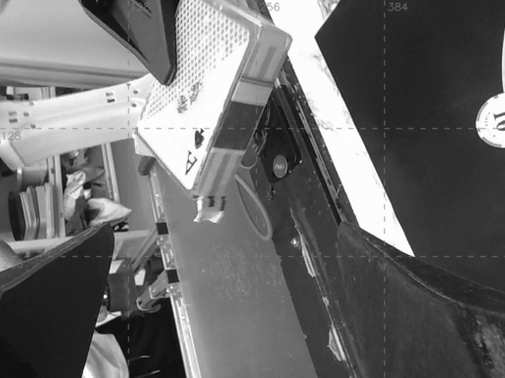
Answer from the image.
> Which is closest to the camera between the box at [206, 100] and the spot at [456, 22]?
box at [206, 100]
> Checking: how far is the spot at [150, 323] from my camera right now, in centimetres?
108.6
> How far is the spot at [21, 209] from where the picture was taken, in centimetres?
192.8
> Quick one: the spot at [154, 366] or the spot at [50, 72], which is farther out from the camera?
spot at [154, 366]
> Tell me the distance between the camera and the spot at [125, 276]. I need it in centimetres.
108.0
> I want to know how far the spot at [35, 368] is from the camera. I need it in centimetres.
9.1
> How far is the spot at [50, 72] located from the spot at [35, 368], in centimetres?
72.7
